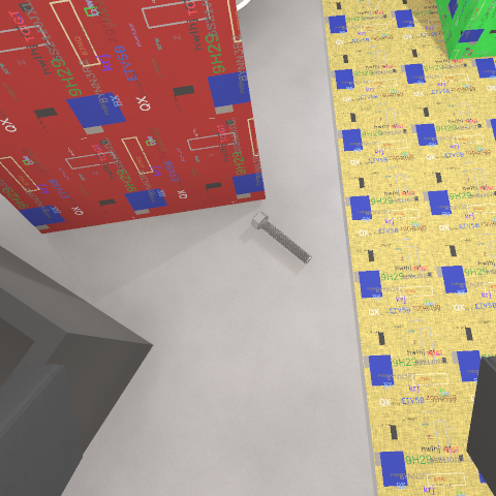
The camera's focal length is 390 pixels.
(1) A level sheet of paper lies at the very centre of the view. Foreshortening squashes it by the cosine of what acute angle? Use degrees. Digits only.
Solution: 18
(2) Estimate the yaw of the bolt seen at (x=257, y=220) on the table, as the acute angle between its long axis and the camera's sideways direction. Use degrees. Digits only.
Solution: 42
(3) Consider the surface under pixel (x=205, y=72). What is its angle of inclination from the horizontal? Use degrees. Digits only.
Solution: 74
